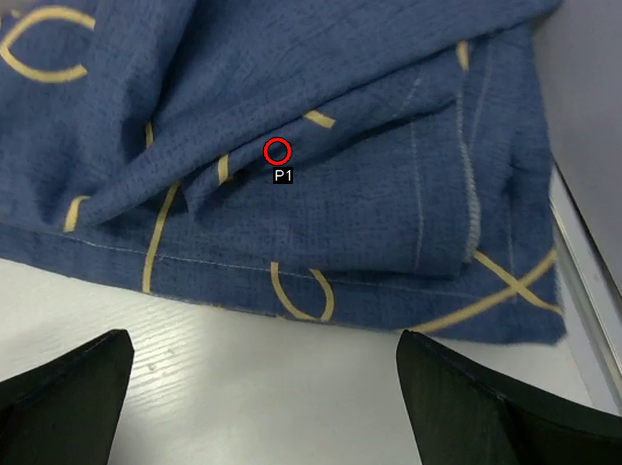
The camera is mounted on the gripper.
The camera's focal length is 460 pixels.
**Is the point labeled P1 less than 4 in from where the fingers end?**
Yep

